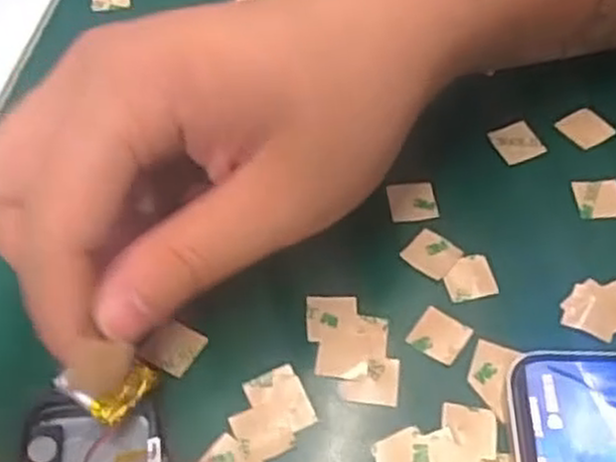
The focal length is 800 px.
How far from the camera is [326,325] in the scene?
238 millimetres

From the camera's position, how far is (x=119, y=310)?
0.195m

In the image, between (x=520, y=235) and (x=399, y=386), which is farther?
(x=520, y=235)

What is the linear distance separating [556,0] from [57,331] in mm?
174

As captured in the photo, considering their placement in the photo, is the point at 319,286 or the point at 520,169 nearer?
the point at 319,286

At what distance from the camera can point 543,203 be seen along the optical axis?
0.871 feet

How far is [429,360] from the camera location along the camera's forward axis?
231mm

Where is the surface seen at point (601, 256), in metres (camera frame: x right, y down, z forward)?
(0.093, 0.008, 0.253)

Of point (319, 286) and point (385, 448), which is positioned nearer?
point (385, 448)

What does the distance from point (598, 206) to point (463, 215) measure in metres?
0.045

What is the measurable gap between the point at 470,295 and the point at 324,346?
48 millimetres

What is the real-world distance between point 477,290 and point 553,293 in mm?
23

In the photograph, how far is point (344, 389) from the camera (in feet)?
0.741

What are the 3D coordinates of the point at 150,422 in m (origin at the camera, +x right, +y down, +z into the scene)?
(-0.043, 0.053, 0.216)

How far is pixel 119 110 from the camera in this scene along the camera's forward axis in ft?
0.591

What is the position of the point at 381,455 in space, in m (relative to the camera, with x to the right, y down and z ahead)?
(0.020, 0.061, 0.214)

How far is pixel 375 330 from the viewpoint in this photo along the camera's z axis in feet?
0.775

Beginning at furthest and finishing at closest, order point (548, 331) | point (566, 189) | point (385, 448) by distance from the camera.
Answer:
point (566, 189) → point (548, 331) → point (385, 448)

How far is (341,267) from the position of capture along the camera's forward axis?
0.250 m

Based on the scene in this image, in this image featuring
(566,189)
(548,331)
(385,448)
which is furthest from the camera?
(566,189)

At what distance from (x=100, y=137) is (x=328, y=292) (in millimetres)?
93

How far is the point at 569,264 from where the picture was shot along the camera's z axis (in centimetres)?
25.1

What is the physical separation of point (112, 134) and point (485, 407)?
0.125m
